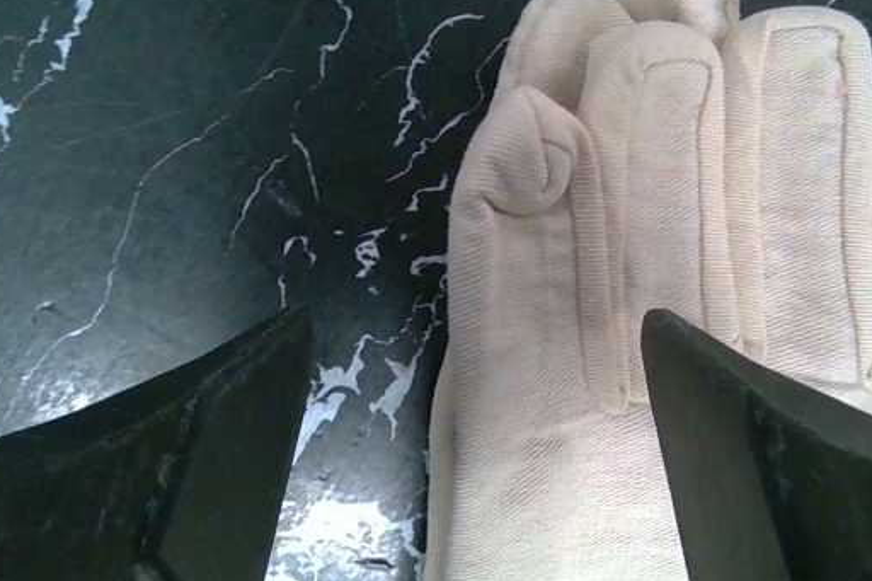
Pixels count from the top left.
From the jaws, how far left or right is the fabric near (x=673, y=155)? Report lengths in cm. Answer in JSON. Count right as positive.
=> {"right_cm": 4.3}
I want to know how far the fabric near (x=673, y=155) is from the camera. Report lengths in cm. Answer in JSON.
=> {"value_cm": 14.8}
